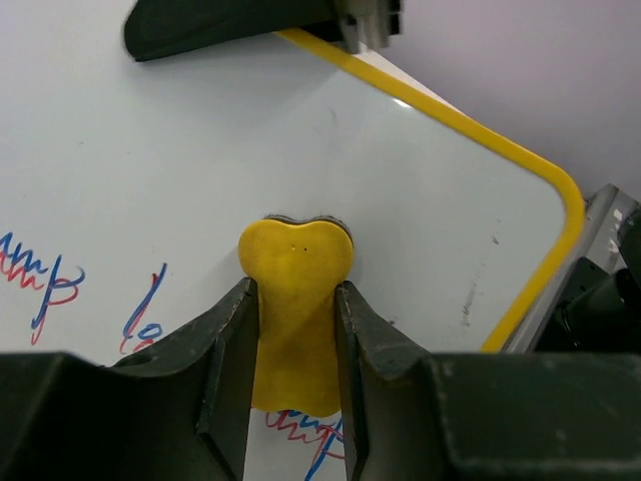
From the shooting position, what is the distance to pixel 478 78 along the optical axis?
552mm

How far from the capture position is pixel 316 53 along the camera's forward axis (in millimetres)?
138

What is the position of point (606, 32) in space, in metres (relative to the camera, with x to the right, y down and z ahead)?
(0.337, -0.243, 0.447)

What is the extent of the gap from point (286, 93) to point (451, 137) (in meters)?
0.059

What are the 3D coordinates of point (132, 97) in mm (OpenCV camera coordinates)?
(-67, -55, 146)

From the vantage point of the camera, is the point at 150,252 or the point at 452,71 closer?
the point at 150,252

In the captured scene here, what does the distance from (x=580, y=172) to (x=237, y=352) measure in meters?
0.578

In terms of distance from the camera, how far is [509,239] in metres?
0.136

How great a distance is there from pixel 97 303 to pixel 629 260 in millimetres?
319

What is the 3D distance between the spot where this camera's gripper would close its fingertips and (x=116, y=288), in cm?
7.0

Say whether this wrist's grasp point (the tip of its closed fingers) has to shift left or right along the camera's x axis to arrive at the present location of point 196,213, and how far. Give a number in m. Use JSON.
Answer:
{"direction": "left", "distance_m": 0.038}

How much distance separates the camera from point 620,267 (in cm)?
42.5

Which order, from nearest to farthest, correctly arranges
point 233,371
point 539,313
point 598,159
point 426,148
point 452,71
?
point 233,371
point 426,148
point 539,313
point 598,159
point 452,71

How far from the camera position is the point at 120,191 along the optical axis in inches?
5.83

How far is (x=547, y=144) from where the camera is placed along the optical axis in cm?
53.2

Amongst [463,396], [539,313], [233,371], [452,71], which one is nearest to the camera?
[463,396]

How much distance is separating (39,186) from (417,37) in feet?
1.893

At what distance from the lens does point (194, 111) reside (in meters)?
0.143

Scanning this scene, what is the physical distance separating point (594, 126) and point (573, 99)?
0.043 meters

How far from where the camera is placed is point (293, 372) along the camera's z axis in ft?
0.449

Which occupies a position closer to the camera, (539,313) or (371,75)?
(371,75)

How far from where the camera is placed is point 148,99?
0.145 m

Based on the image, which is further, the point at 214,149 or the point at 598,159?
the point at 598,159

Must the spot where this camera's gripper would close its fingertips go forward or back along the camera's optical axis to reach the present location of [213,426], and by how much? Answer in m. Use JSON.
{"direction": "back", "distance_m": 0.069}

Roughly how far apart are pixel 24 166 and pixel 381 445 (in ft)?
0.557

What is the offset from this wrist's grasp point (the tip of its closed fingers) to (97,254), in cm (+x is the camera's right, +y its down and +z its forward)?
(-7.8, -1.3, 0.1)

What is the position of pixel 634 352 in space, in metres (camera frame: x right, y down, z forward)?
(0.240, 0.080, 0.290)
